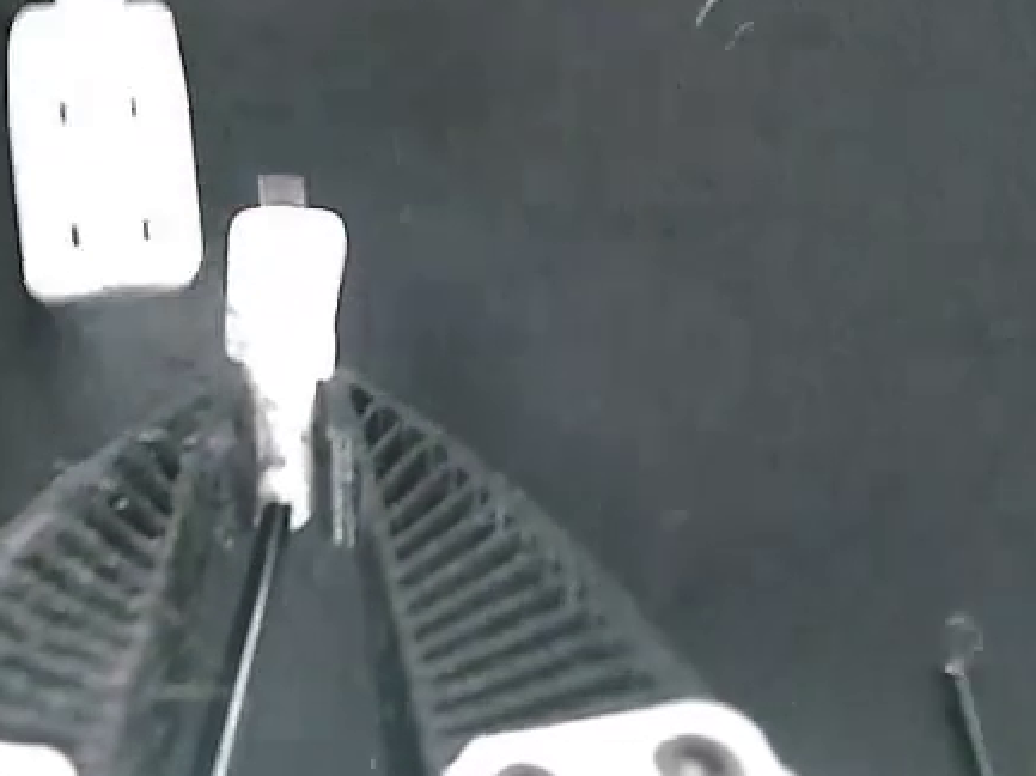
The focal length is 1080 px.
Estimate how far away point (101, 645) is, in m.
0.088
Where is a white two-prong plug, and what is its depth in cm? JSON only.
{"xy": [281, 283], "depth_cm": 13.2}
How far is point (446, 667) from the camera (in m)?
0.086
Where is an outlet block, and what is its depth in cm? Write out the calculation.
Location: (104, 149)
Edges: (10, 142), (191, 124)
Size in the image = √((191 - 10)² + (142 - 124)²) = 182 px
Actual size ≈ 3.0 cm
Distance from the camera = focal length × actual size / size in the image = 1080 × 3.0 / 182 = 17.8 cm
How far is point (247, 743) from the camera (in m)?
0.204
